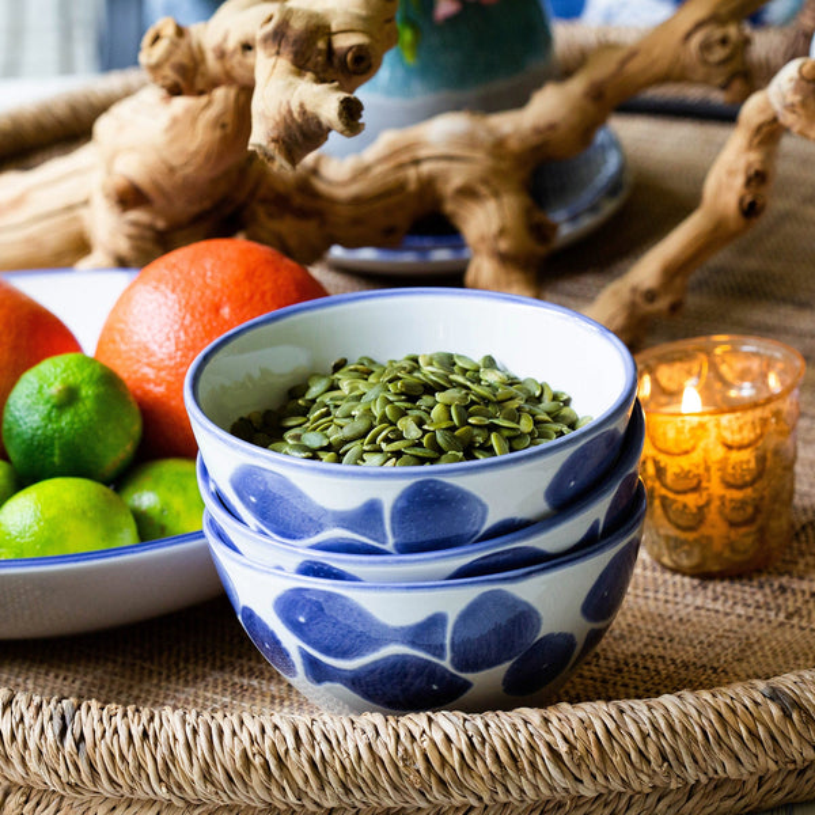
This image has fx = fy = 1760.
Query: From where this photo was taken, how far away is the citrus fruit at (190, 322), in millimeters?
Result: The citrus fruit at (190, 322) sits about 687 millimeters away.
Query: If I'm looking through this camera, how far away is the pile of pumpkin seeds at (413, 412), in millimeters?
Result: I'd estimate 595 millimeters.
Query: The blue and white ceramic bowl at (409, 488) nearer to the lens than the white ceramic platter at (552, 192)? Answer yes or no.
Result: yes
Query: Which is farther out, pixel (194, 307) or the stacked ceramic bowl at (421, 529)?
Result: Pixel (194, 307) is the farther one.
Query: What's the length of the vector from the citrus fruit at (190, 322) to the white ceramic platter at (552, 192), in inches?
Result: Around 13 inches.
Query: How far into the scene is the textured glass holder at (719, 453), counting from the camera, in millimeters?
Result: Roughly 684 millimeters.
